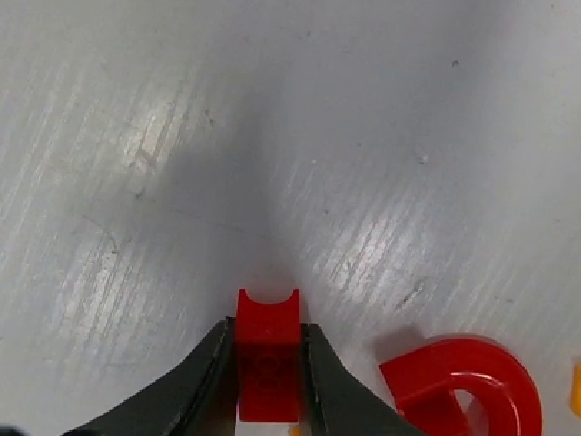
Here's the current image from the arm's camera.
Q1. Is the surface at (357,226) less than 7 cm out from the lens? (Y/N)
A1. N

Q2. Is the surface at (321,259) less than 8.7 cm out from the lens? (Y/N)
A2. N

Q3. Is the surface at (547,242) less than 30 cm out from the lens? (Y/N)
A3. Y

